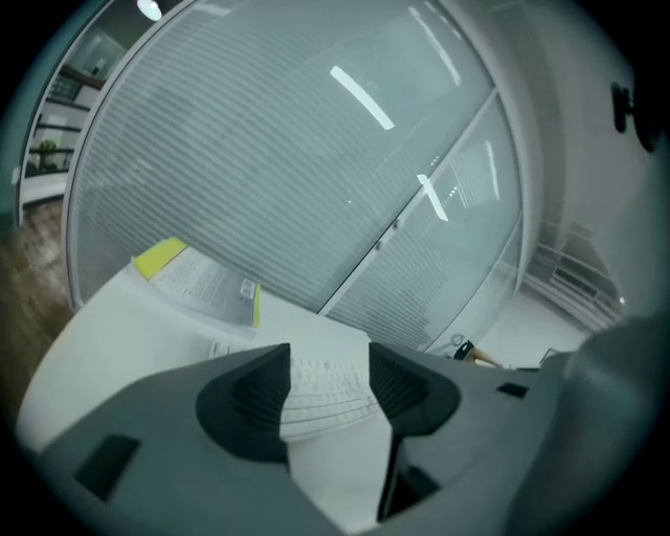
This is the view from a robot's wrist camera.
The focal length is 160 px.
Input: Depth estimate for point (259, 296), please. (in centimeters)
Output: 34.3 centimetres
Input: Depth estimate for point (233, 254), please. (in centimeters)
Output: 37.5 centimetres
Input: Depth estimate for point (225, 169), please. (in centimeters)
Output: 28.2 centimetres
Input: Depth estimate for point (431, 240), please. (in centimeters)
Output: 57.3 centimetres
